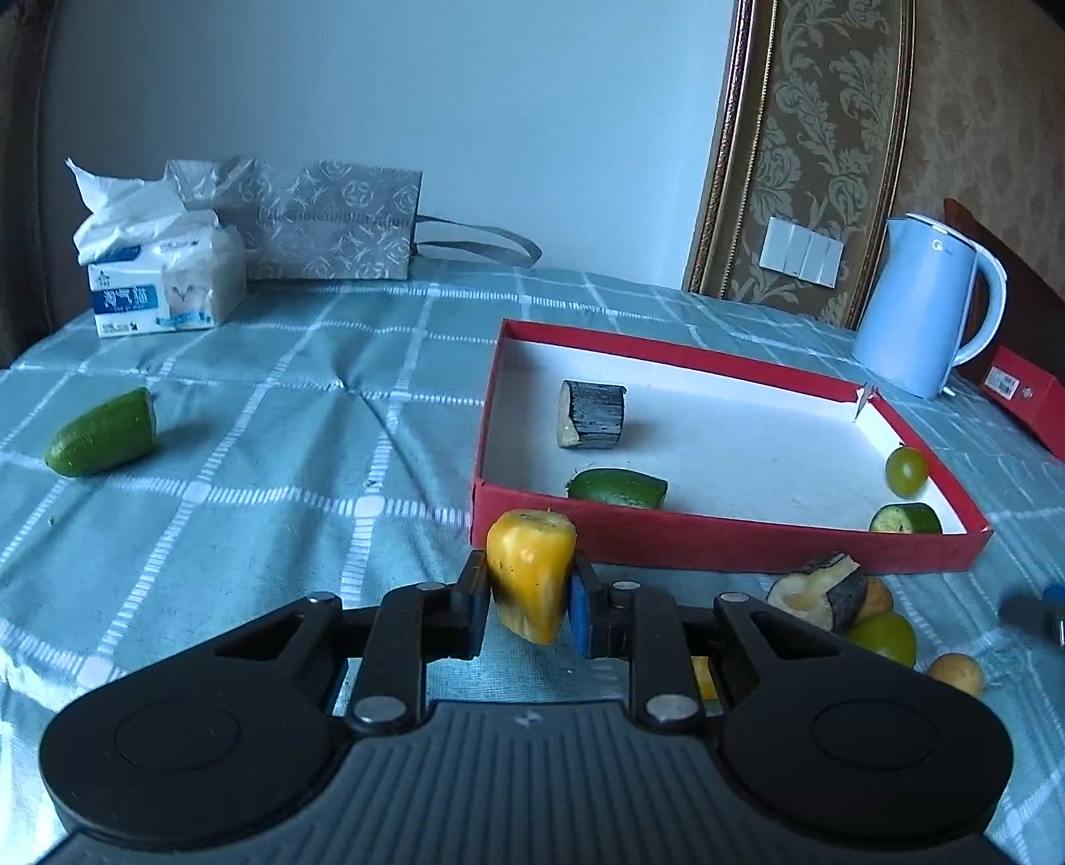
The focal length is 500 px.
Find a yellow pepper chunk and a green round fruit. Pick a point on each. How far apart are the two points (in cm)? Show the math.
Yellow pepper chunk: at (530, 547), depth ≈ 12.6 cm
Green round fruit: at (885, 635), depth ≈ 14.5 cm
Offset across the image ≈ 14.5 cm
Depth offset = 14.5 - 12.6 = 1.9 cm
Distance = sqrt(offset across the image^2 + depth offset^2) = sqrt(14.5^2 + 1.9^2) = 14.6 cm
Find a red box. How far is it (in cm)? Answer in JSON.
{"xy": [767, 404], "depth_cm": 35.7}
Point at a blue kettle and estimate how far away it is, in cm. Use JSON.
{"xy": [907, 341], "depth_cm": 49.8}
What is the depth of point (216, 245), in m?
0.322
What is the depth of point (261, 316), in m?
0.378
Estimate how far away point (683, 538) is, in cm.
18.9
